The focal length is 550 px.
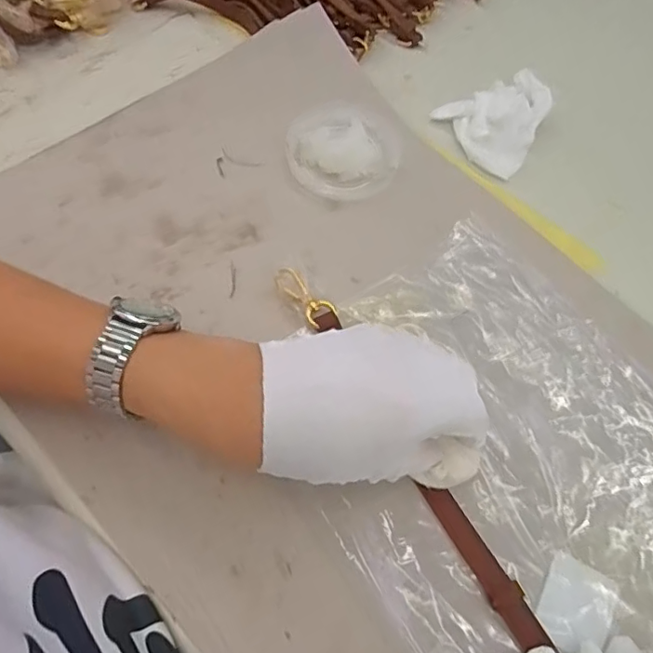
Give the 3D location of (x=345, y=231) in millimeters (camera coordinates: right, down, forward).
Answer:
(16, -79, 460)

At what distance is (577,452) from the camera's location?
0.37 metres

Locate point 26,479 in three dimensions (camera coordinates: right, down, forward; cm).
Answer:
(-22.9, 11.7, 42.2)

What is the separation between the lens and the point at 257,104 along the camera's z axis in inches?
19.50

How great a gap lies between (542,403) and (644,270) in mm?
159

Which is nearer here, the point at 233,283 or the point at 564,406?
the point at 564,406

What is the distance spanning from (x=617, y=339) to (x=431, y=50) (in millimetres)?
360

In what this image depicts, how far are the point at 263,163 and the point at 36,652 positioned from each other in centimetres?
38.1

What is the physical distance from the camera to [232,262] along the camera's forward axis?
17.23 inches

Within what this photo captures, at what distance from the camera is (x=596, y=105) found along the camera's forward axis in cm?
55.6

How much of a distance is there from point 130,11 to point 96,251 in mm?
326

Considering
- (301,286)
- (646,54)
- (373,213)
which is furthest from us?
(646,54)

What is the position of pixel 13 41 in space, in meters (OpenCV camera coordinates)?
(-0.303, -0.276, 0.534)

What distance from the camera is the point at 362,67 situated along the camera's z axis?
1.818ft

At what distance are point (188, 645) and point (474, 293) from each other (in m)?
0.30

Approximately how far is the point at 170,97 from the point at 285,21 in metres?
0.14

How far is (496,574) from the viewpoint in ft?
1.09

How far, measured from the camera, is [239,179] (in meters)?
0.47

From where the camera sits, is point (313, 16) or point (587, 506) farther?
point (313, 16)

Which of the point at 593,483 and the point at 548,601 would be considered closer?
the point at 548,601

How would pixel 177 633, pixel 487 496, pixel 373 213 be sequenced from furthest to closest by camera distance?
1. pixel 373 213
2. pixel 487 496
3. pixel 177 633

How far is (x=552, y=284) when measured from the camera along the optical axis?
0.44 metres

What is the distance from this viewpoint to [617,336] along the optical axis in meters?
0.42
